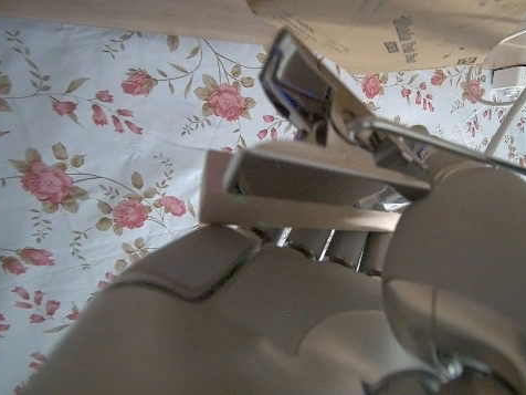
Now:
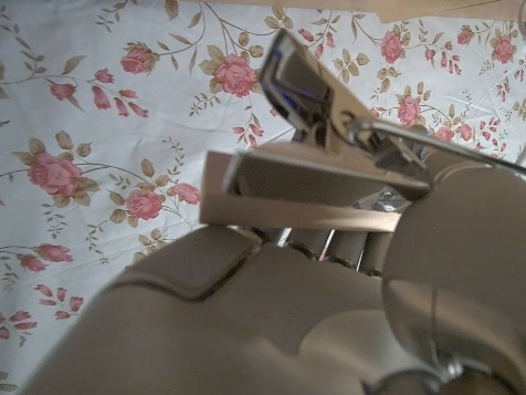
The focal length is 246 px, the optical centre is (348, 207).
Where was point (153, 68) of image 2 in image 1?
[150, 91]
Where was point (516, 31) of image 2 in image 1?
[484, 76]
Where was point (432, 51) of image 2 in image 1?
[408, 90]
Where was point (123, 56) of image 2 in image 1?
[124, 80]
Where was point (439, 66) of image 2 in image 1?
[414, 103]
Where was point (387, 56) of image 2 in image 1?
[367, 93]
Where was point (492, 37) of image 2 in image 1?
[462, 80]
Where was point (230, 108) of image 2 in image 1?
[219, 130]
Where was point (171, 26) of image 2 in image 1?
[171, 56]
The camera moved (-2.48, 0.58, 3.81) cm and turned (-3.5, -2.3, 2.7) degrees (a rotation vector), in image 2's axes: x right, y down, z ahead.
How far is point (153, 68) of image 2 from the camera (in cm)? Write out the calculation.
In image 1: (150, 91)
Lens distortion: small, but non-square pixels can throw off triangulation
Depth ≈ 35.3 cm
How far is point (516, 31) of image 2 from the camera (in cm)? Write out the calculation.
In image 1: (484, 76)
Lens distortion: small, but non-square pixels can throw off triangulation
Depth ≈ 57.7 cm
